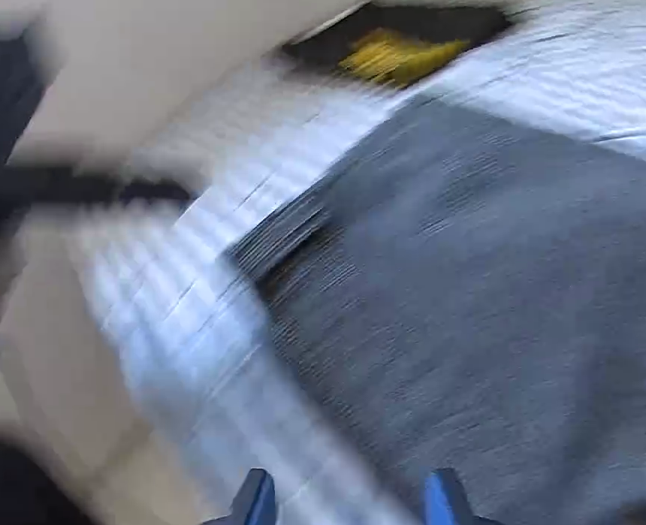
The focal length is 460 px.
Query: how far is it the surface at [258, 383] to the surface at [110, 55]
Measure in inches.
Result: Straight line: 21.4 in.
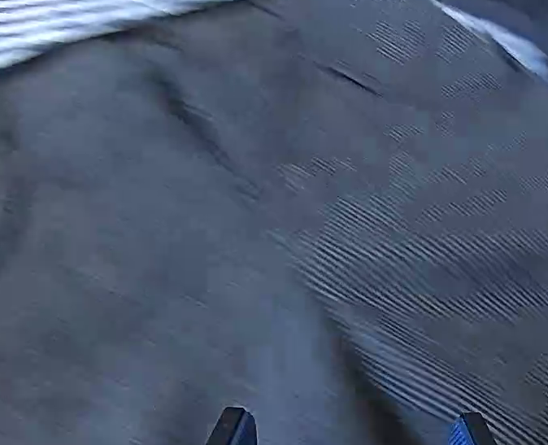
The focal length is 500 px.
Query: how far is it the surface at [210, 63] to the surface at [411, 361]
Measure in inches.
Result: Straight line: 8.4 in.
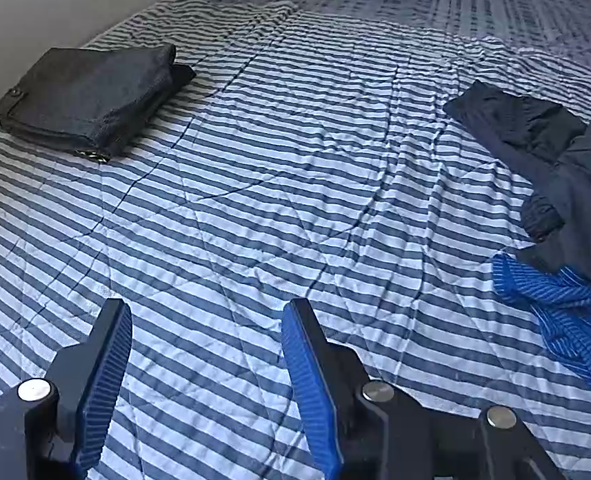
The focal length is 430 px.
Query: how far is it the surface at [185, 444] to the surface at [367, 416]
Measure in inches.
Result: Straight line: 9.5 in.
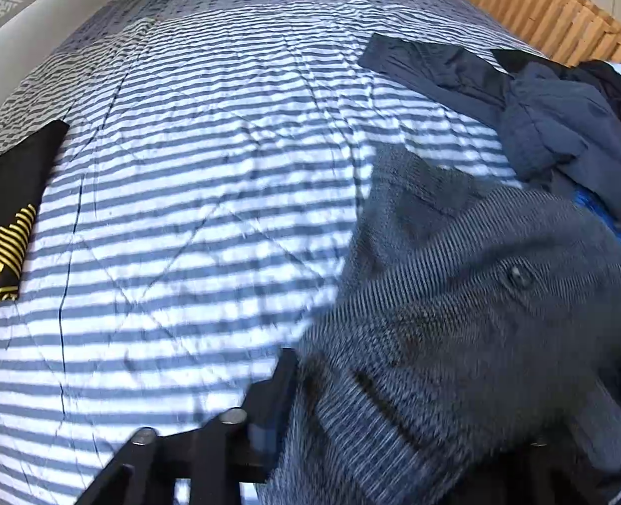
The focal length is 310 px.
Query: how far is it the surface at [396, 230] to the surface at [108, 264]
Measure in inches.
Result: Straight line: 8.6 in.
